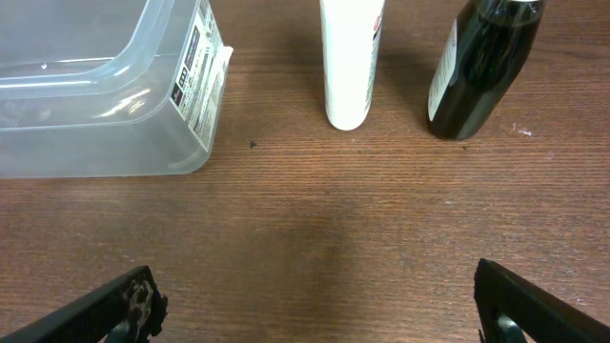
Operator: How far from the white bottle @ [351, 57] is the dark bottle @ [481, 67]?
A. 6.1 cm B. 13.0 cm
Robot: A
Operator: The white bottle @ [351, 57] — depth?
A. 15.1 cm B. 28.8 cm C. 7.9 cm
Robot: A
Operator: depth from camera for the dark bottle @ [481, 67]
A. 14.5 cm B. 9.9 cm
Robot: A
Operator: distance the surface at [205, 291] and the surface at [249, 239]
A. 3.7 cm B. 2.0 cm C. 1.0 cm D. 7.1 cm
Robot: A
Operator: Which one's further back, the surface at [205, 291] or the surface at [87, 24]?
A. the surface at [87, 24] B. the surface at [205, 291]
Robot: A
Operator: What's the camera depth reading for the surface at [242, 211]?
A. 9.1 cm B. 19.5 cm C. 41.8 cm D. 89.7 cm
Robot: B
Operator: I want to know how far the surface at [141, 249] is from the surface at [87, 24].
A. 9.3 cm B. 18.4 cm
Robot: B
